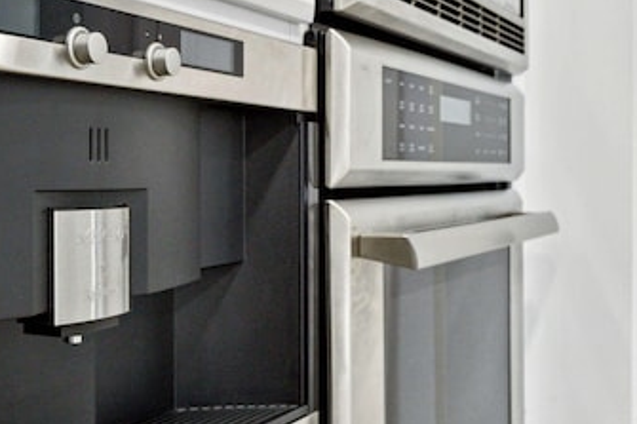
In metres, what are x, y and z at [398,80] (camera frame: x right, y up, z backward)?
(0.08, 0.14, -1.05)

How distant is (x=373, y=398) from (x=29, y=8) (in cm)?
55

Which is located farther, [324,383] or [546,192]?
[546,192]

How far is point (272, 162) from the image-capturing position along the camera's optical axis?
0.93 metres

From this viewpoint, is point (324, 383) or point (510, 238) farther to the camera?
point (510, 238)

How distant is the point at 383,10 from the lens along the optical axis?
995 millimetres

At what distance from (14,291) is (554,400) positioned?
1.26 metres

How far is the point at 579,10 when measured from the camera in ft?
5.51

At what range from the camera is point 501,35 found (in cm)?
143

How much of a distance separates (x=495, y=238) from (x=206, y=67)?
0.51 m

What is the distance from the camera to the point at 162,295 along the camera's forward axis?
0.94 meters

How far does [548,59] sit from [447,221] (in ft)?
2.06

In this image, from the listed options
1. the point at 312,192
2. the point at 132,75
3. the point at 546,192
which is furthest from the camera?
the point at 546,192

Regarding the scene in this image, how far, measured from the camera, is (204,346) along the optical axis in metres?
0.96

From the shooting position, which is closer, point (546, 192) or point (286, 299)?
point (286, 299)

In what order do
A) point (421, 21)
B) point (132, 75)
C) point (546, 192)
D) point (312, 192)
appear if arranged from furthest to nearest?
point (546, 192) > point (421, 21) > point (312, 192) > point (132, 75)

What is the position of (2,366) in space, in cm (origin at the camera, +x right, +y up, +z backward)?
(-24, -12, -77)

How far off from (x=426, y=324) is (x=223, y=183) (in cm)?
35

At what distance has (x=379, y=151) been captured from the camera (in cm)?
101

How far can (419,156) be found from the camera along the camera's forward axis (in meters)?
1.12

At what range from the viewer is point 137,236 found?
763mm

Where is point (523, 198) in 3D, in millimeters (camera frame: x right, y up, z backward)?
(349, 23, -1717)

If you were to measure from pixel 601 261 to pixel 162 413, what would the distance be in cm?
96
